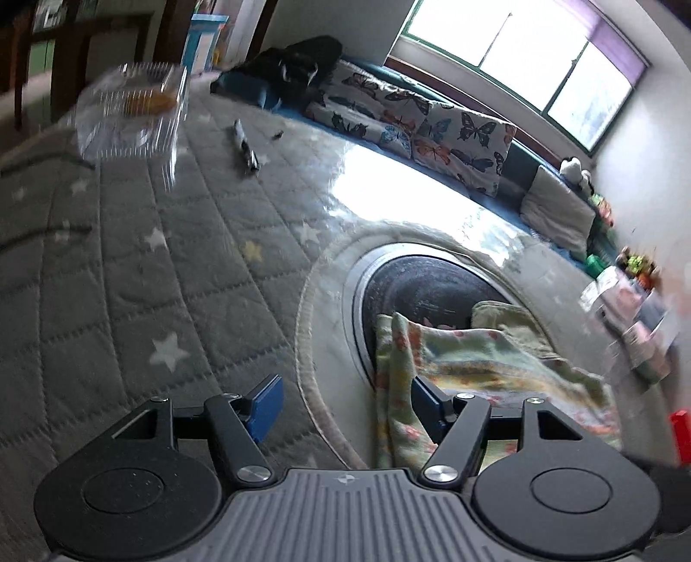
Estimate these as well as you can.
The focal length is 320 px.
Operator: When you look at this picture and think about how far things are from the camera, which would you say is nearer, the dark round inset near (x=427, y=285) or the point at (x=243, y=249)?
Robot: The point at (x=243, y=249)
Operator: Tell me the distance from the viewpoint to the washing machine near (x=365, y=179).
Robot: I can't tell, because I don't see any washing machine.
Operator: Based on this photo, what's the distance between the point at (x=122, y=224) and the point at (x=372, y=315)?
Robot: 216 millimetres
Operator: I'd like the distance from the camera to the point at (x=337, y=431).
Robot: 175 millimetres
